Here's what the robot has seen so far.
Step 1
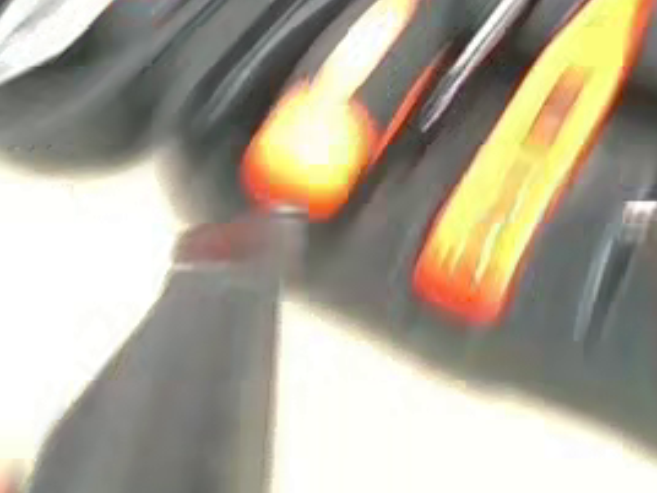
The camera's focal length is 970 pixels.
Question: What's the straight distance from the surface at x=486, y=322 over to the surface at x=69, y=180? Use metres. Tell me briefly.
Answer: About 0.090 meters.

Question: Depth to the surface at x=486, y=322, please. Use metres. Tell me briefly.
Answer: 0.156 meters.

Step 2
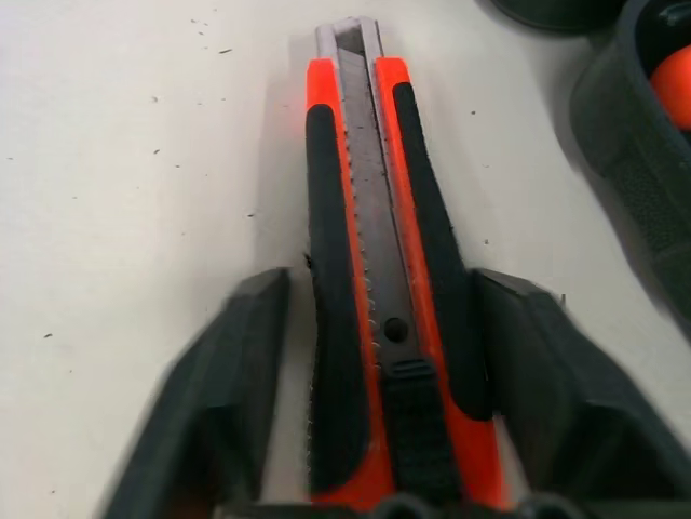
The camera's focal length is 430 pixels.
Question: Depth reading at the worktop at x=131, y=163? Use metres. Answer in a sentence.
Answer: That's 0.115 meters.

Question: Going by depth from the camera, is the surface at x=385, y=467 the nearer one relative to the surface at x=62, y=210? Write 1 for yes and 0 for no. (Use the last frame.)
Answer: 1

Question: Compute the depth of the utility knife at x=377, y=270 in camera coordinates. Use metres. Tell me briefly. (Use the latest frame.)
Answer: 0.095 meters.

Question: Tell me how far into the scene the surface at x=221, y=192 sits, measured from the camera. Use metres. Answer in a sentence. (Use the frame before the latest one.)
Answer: The depth is 0.182 meters.

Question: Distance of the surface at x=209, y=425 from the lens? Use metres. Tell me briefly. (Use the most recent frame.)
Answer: Estimated at 0.063 meters.

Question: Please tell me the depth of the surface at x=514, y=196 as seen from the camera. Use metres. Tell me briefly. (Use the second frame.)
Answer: Depth: 0.112 meters.

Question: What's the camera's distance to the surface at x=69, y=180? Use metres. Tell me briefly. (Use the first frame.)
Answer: 0.196 meters or so.

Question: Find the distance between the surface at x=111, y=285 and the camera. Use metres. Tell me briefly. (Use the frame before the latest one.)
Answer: Maybe 0.180 meters.

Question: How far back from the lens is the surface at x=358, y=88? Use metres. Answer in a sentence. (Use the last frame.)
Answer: It's roughly 0.114 meters from the lens.

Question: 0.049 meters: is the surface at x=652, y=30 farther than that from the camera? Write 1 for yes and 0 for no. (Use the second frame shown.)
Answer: 1

